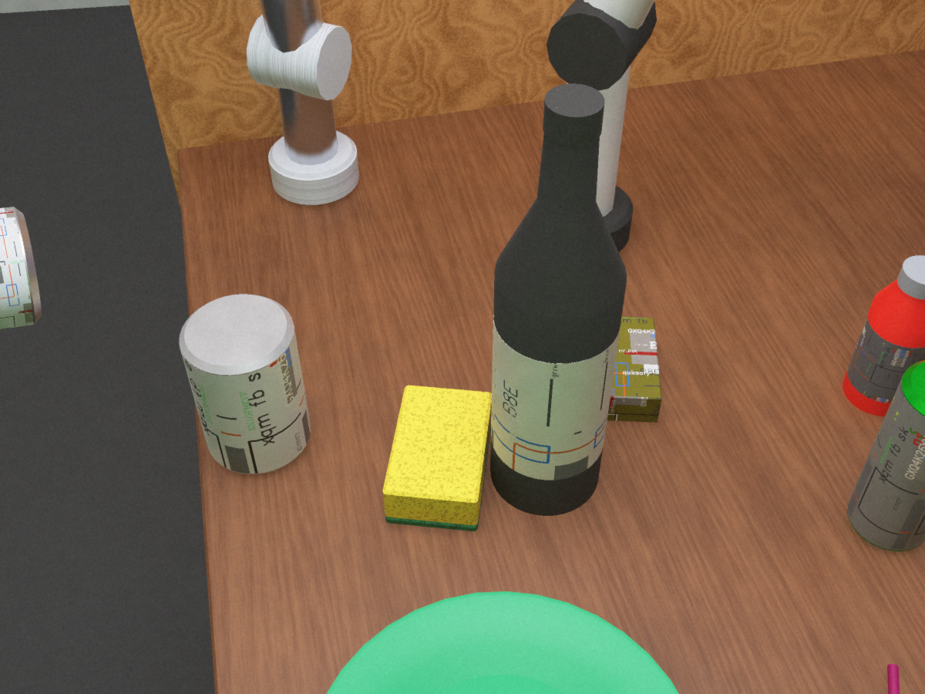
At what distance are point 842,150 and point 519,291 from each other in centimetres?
55.5

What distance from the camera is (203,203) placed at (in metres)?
0.96

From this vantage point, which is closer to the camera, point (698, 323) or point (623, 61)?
point (623, 61)

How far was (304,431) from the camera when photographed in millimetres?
746

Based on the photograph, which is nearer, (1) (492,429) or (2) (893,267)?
(1) (492,429)

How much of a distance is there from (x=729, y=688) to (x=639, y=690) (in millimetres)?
59

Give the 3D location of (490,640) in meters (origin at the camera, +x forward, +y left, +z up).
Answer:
(0.641, -0.017, -0.177)

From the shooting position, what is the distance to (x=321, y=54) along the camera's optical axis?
33.51 inches

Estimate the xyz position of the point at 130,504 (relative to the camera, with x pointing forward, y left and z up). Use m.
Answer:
(1.679, 0.525, -0.249)

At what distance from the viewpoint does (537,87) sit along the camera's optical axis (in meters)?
1.06

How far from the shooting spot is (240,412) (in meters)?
0.69

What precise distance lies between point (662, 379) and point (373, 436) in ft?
0.73

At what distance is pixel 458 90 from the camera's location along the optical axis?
3.409ft

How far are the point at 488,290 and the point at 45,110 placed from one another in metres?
1.93

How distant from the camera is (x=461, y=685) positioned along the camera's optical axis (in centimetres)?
62.8

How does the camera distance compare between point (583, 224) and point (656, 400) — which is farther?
point (656, 400)

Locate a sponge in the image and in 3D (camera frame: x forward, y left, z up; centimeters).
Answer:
[438,459], at (70.7, 1.6, -7.5)

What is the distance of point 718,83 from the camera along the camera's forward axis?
108.9cm
